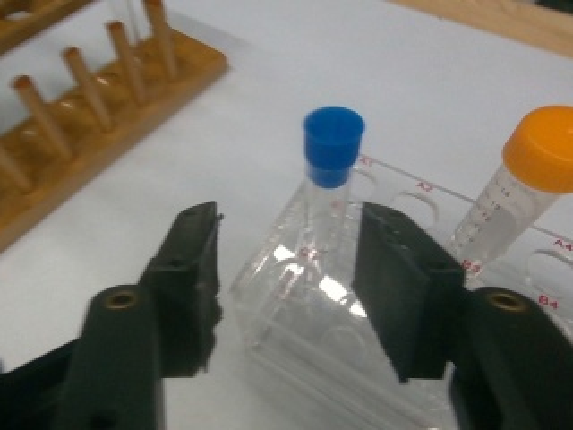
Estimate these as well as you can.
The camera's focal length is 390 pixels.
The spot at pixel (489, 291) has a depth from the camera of 7 cm.
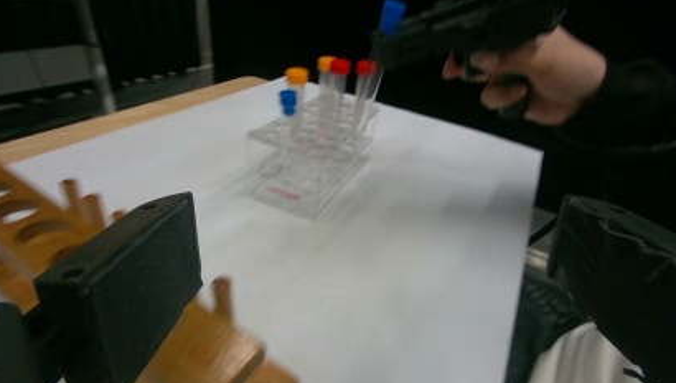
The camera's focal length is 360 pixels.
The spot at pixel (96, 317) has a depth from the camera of 6 cm.
